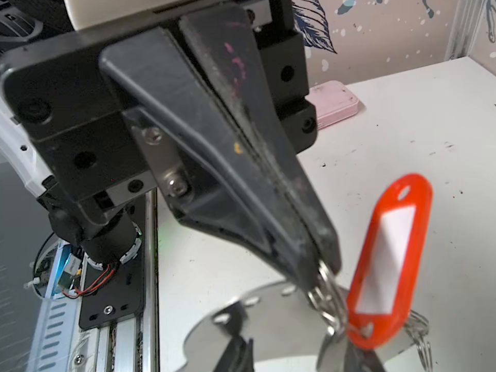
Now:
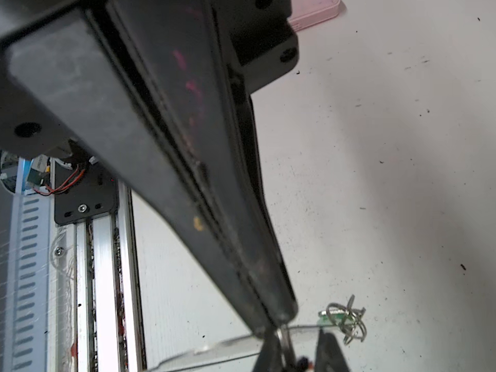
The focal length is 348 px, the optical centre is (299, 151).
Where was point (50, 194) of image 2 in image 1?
[77, 297]
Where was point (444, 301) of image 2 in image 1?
out of view
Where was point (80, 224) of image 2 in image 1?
[104, 328]
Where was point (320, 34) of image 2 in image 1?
[342, 130]
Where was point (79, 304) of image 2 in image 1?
out of view
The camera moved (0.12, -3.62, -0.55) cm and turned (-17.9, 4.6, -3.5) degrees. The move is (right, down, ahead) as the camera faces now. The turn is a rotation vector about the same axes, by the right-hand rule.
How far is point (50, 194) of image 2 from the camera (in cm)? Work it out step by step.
Same point in image 1: (77, 297)
Lens distortion: small, but non-square pixels can throw off triangulation
Depth ≈ 44.4 cm
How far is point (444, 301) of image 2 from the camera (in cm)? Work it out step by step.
Same point in image 1: out of view, so can't triangulate
Depth ≈ 41.1 cm
